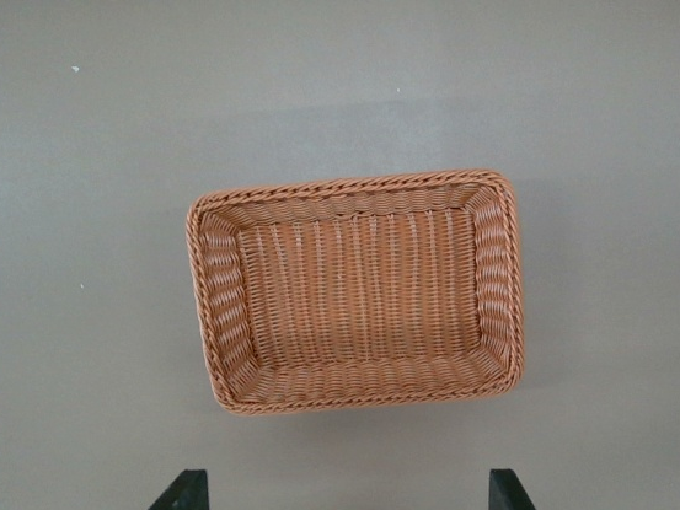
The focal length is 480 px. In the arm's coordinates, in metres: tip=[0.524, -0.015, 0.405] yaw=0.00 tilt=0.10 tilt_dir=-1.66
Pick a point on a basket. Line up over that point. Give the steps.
Basket: pixel (349, 291)
Spot straight below the gripper: (374, 290)
Error right in the image ≈ -0.028 m
Error up in the image ≈ -0.001 m
Image right, in the arm's axes = (cos(yaw), sin(yaw)) = (cos(0.00), sin(0.00)) = (1.000, 0.000)
Image up, in the arm's axes = (-sin(yaw), cos(yaw)) = (0.000, 1.000)
Move = error right × image right + error up × image up = -0.028 × (1.000, 0.000) + (-0.001) × (0.000, 1.000) = (-0.028, -0.001) m
Target = tip + move = (0.524, -0.015) + (-0.028, -0.001) = (0.496, -0.016) m
Distance to move = √((-0.028)² + (-0.001)²) = 0.028 m
Already lined up (within 0.02 m)? 0.028 ≥ 0.02, so no
